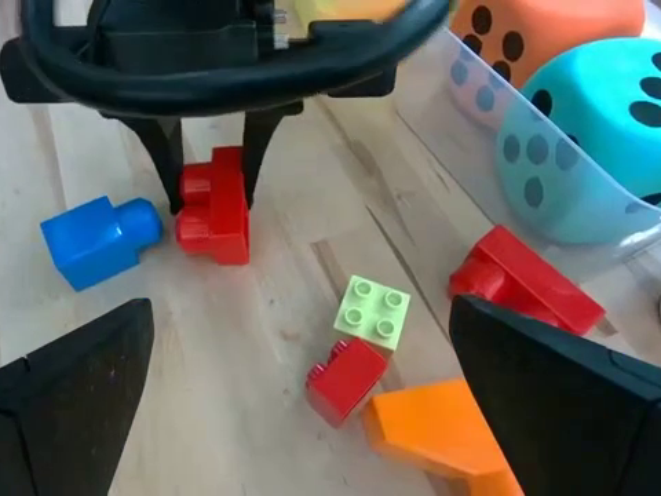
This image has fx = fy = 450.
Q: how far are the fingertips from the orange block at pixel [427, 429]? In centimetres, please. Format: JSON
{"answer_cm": 10.8}
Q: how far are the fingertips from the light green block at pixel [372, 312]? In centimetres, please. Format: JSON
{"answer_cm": 12.0}
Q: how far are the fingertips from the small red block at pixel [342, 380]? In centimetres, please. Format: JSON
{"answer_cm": 9.5}
